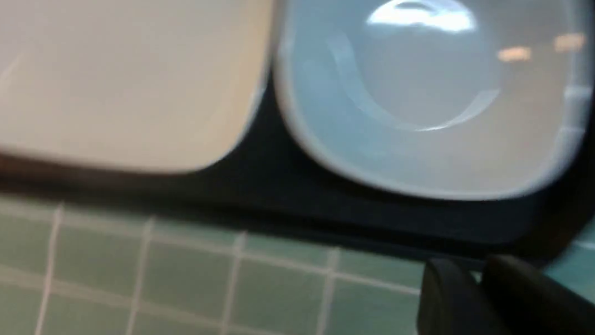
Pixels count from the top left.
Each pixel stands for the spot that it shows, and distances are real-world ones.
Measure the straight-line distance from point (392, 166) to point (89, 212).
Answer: 157 mm.
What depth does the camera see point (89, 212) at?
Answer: 262 mm.
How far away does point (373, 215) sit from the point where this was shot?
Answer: 255 mm.
